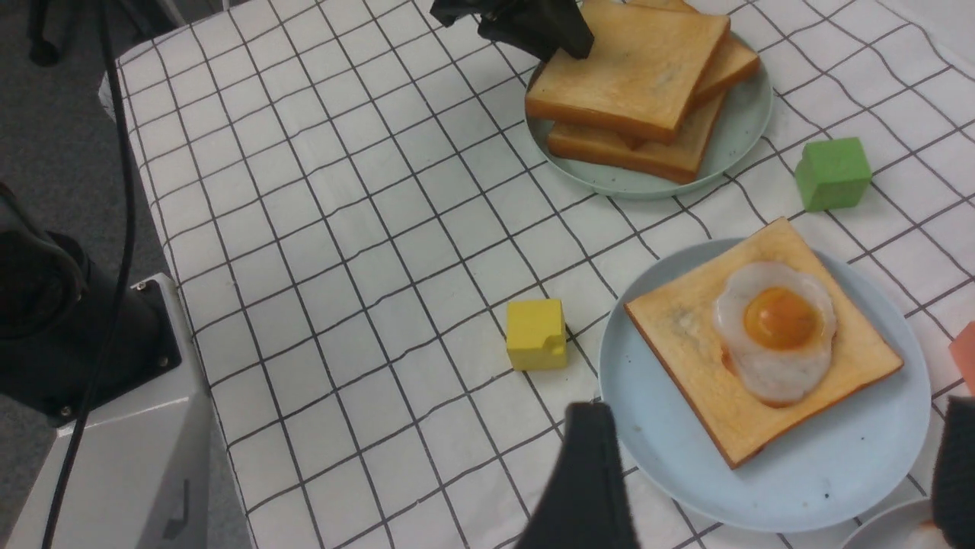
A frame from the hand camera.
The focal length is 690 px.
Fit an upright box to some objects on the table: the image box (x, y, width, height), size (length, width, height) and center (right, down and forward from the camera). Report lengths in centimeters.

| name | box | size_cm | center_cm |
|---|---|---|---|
| light blue plate | [599, 239, 332, 294] | [18.6, 17.3, 1.6] | [16.3, 6.6, 42.1] |
| yellow cube | [507, 299, 60, 72] | [3.6, 3.5, 3.4] | [3.4, 4.1, 45.0] |
| green cube | [795, 137, 77, 74] | [4.0, 3.7, 3.5] | [23.5, -6.5, 47.5] |

